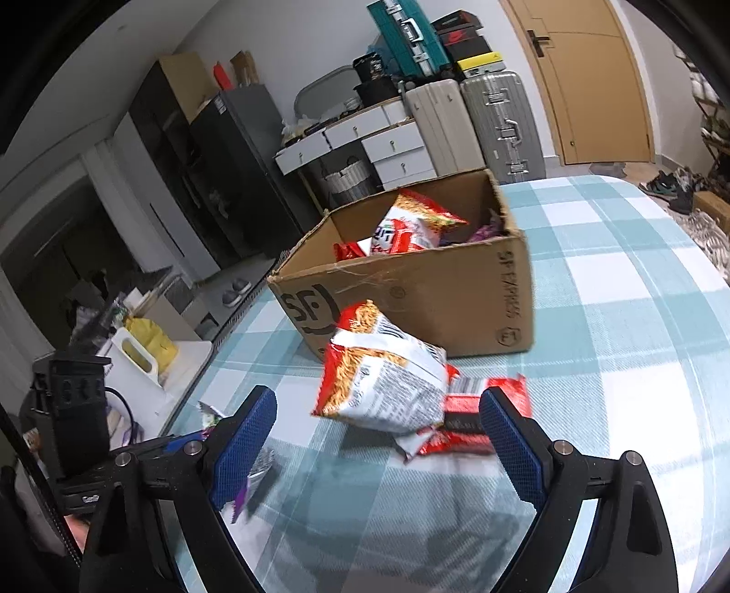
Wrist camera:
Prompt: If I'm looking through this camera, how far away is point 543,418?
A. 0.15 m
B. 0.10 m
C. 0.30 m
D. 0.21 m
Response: A. 0.15 m

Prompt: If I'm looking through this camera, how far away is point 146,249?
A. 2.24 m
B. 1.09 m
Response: A. 2.24 m

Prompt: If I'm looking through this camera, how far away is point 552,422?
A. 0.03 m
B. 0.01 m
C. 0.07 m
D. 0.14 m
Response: D. 0.14 m

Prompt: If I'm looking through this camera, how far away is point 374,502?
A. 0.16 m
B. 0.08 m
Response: A. 0.16 m

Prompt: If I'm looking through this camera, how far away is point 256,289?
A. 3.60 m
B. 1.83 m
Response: B. 1.83 m

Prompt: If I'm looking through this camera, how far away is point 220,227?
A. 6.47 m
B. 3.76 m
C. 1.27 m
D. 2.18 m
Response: D. 2.18 m

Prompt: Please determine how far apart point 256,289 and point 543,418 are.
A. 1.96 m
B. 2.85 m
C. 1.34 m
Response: A. 1.96 m

